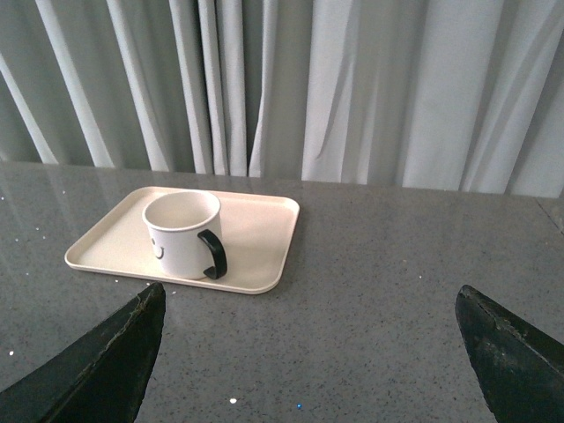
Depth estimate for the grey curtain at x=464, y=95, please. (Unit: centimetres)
52.7
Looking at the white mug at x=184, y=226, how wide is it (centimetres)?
8.3
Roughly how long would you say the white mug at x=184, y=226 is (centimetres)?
11.6
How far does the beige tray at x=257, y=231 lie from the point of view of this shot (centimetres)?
54.2
